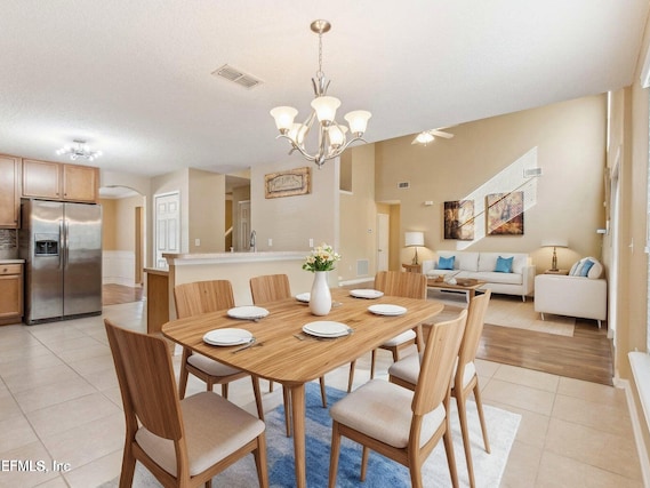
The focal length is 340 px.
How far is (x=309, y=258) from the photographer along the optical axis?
1960 mm

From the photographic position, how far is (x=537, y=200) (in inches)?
279

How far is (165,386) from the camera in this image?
41.0 inches

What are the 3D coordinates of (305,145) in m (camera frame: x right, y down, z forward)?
(-0.26, -1.27, 4.44)

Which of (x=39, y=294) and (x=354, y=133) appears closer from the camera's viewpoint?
(x=354, y=133)

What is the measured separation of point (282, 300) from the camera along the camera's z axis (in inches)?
96.6

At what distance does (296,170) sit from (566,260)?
5.49 metres

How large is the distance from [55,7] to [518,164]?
306 inches

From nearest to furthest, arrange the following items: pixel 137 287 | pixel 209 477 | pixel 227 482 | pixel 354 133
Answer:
pixel 209 477
pixel 227 482
pixel 354 133
pixel 137 287

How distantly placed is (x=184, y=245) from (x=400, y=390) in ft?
16.7

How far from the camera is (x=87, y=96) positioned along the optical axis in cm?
275

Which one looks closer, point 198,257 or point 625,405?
point 625,405

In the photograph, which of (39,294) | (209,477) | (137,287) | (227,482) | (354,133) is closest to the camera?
(209,477)

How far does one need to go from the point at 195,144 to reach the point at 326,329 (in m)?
3.54

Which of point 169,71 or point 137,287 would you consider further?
point 137,287

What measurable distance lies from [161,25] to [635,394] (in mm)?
3500

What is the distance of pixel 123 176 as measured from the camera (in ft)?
20.0

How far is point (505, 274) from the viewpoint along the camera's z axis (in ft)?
21.9

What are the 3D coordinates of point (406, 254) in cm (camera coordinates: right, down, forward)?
(202, 26, 874)

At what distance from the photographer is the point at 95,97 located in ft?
9.12

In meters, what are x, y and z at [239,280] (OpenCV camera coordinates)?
(-1.00, 0.42, 3.94)

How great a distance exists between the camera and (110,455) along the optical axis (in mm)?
1804

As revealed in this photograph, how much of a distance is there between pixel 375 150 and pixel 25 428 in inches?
344
